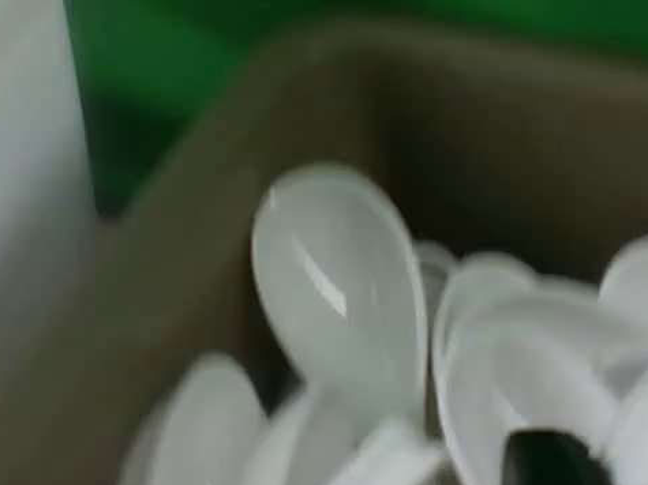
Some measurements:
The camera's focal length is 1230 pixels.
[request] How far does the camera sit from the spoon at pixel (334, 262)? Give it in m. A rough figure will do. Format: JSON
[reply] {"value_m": 0.25}
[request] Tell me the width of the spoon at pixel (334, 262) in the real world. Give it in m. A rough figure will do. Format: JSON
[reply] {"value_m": 0.03}
